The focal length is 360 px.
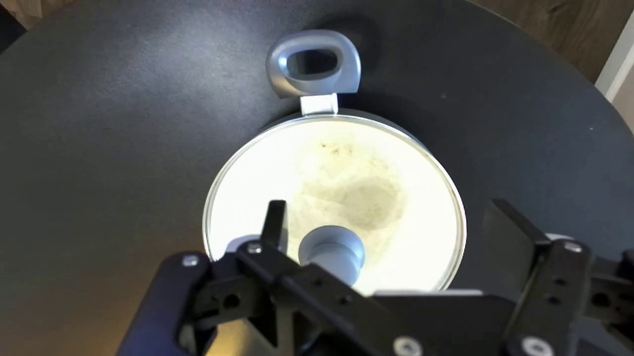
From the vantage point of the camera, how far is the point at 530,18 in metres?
1.21

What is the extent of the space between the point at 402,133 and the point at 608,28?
1.34 m

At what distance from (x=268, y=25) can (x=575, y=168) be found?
37.3cm

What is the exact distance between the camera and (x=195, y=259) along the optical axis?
0.11m

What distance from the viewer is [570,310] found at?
82 mm

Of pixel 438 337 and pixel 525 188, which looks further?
pixel 525 188

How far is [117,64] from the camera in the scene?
0.40 metres

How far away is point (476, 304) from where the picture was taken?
9.3cm

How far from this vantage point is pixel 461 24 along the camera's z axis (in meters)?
0.36

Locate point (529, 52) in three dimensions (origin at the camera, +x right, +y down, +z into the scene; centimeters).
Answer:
(21.2, -12.9, 36.7)

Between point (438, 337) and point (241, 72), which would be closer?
point (438, 337)

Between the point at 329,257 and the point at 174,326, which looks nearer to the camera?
the point at 174,326

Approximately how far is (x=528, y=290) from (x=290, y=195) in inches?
14.48

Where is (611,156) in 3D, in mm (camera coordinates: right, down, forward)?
(325, -26, 403)

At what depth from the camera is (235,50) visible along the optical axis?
1.265 ft

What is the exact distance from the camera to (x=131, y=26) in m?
0.38

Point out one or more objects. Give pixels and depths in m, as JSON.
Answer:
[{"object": "knob", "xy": [332, 252], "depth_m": 0.329}]

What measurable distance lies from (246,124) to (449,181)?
0.747 feet
